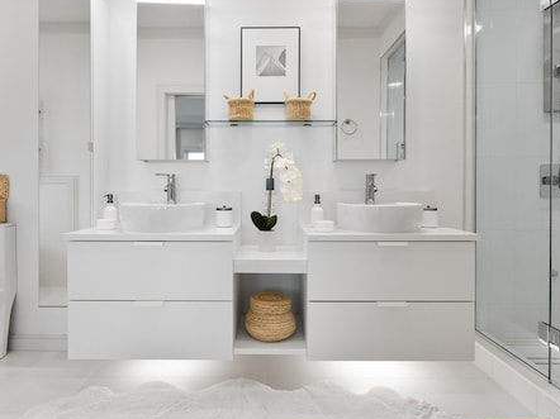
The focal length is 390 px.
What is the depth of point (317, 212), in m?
2.150
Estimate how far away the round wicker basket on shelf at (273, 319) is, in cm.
194.3
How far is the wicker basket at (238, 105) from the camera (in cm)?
225.2
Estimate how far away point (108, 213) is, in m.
2.088
